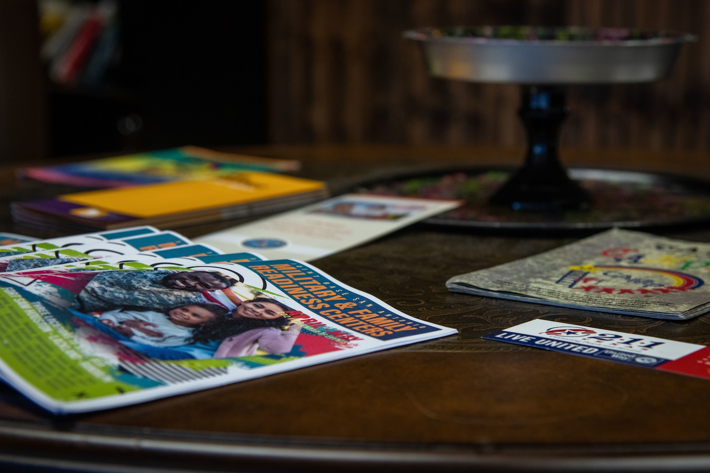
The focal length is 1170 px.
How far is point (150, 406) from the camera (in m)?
0.664
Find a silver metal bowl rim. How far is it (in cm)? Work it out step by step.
Position in the image: (574, 44)
Edge pixels: (402, 35), (696, 40)
Apparent size = √((696 - 402)² + (40 - 35)²) = 294 px
Physical size ≈ 25.5 cm
Distance from the camera = focal length · physical size / apparent size = 1170 · 25.5 / 294 = 101.5 cm
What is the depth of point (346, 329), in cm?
74.8
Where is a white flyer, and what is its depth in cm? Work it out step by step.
Position in the image: (327, 225)
Edge pixels: (195, 240), (459, 202)
Apparent size = √((459 - 195)² + (240 - 202)²) = 267 px
Physical size ≈ 22.8 cm
Distance from the camera = focal length · physical size / apparent size = 1170 · 22.8 / 267 = 99.9 cm
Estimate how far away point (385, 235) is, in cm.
98.1
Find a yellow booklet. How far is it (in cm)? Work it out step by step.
Position in the image: (192, 194)
Edge pixels: (58, 199), (324, 184)
Apparent size = √((324 - 58)² + (199 - 184)²) = 266 px
Physical size ≈ 24.9 cm
Distance from the camera = focal length · physical size / apparent size = 1170 · 24.9 / 266 = 109.5 cm
